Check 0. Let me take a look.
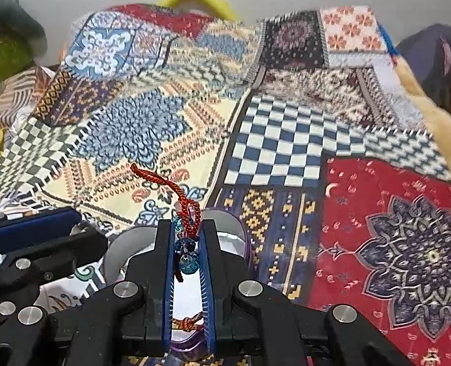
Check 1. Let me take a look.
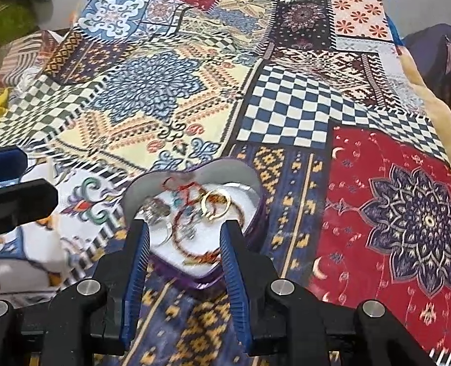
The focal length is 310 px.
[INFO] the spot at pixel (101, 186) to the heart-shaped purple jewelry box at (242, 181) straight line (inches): 4.9
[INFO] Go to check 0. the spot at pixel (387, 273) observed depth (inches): 7.2
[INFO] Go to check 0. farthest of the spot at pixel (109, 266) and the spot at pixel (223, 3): spot at pixel (223, 3)
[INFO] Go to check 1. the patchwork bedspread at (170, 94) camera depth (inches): 12.2
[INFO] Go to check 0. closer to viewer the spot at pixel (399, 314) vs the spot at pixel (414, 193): spot at pixel (399, 314)
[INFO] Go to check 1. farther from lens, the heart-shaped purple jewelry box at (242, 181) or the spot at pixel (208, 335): heart-shaped purple jewelry box at (242, 181)
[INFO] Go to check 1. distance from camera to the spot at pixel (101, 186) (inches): 9.8
